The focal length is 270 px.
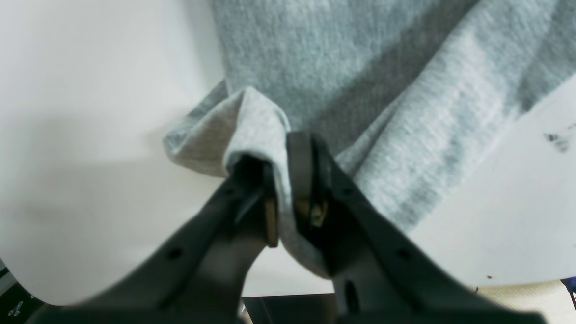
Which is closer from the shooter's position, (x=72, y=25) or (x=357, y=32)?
(x=357, y=32)

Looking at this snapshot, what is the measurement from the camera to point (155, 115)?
0.172 m

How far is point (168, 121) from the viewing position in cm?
17.1

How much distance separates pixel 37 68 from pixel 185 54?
0.119m

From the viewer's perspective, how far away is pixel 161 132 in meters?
0.176

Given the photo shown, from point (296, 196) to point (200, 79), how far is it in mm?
101

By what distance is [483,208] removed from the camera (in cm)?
14.4

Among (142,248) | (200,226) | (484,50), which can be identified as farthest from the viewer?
(142,248)

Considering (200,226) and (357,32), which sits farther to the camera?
(357,32)

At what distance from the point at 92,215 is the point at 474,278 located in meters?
0.296

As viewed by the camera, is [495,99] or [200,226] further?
[495,99]

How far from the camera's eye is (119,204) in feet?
0.708

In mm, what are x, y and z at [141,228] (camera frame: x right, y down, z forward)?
(-121, 55, 221)

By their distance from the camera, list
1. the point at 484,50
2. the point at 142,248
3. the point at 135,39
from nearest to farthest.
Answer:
1. the point at 484,50
2. the point at 135,39
3. the point at 142,248

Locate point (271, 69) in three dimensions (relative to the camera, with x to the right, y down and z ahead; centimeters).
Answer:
(-0.8, -4.3, 12.6)

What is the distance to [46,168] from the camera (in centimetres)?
22.3

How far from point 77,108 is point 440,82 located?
226mm

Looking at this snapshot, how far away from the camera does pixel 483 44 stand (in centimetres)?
11.0

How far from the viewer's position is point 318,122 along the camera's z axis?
131 millimetres

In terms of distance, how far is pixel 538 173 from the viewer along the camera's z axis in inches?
5.10

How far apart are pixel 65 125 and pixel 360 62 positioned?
0.211 m

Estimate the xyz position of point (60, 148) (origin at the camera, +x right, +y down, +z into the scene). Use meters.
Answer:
(-0.176, -0.011, 0.208)

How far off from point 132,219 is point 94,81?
0.109 metres
